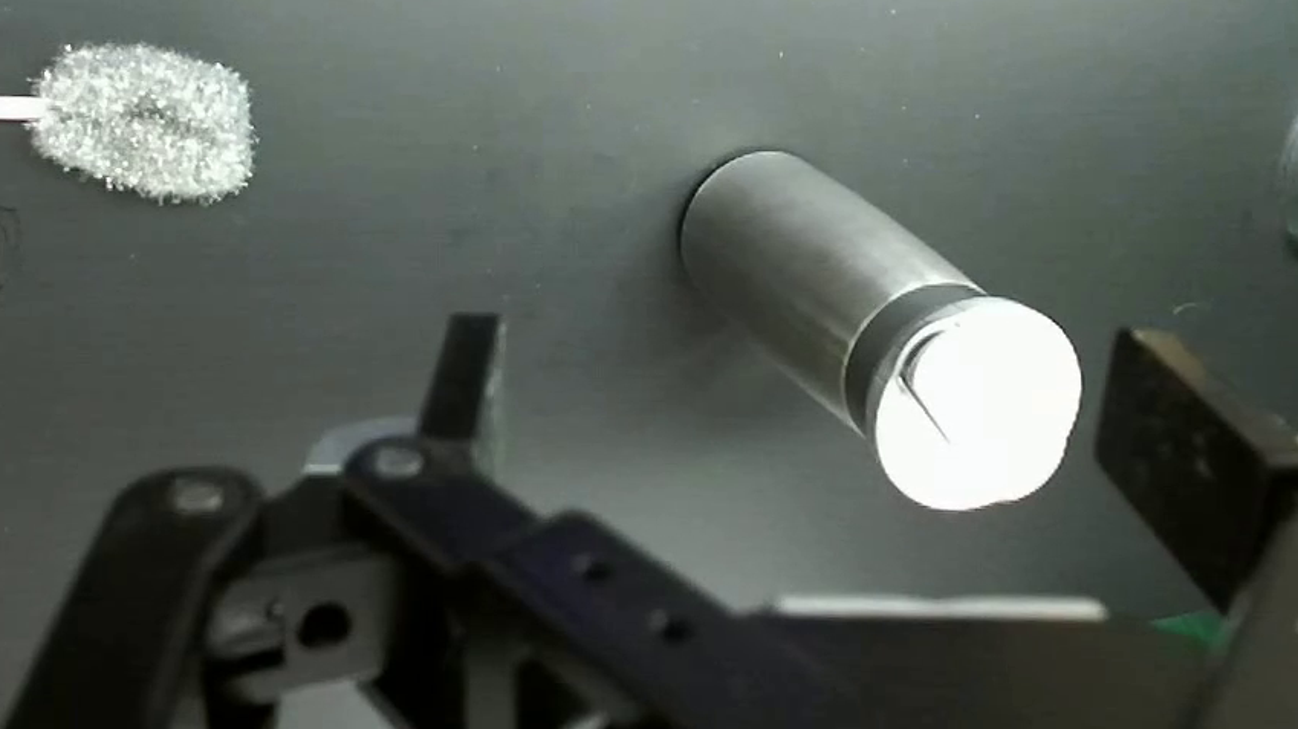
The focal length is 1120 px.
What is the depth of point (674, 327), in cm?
66.0
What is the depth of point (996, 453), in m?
0.438
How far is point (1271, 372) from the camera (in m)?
0.787
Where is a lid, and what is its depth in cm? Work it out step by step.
Location: (976, 411)
Edges: (941, 507), (1013, 302)
Apparent span = sqrt((1013 - 941)^2 + (507 - 302)^2) = 217 px
True span: about 8.8 cm
Depth = focal length * true span / apparent span = 1120 * 8.8 / 217 = 45.4 cm
